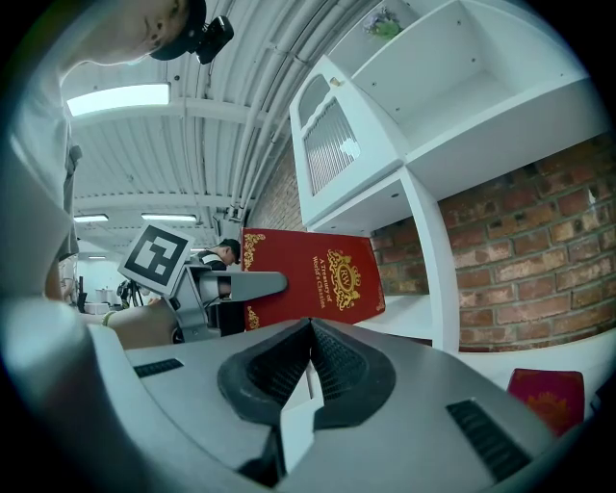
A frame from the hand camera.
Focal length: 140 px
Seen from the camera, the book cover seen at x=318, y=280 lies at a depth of 8.7 inches.
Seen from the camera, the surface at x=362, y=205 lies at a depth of 11.2 inches.
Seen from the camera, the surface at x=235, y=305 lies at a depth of 6.5 inches.
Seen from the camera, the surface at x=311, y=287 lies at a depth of 8.4 inches.
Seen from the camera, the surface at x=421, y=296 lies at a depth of 13.2 inches.
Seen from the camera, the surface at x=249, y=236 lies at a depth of 7.8 inches.
